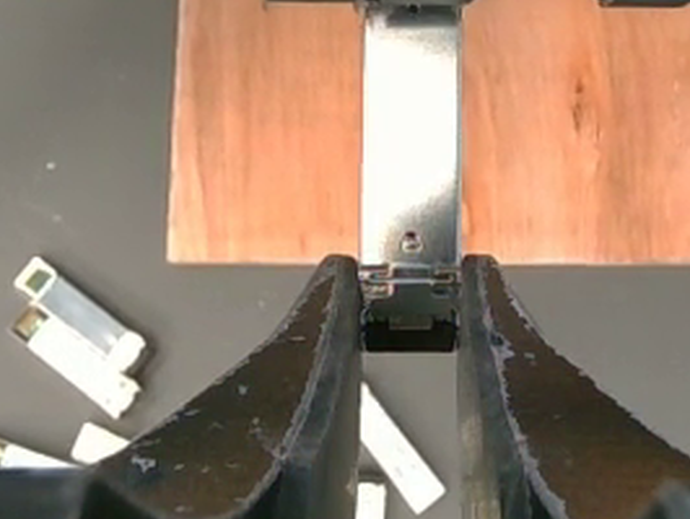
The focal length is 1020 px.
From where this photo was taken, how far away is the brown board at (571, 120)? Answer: 40.6 centimeters
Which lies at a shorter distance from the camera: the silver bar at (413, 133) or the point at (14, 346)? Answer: the silver bar at (413, 133)
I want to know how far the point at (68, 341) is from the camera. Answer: 40.0 centimeters
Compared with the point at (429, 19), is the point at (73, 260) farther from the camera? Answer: yes
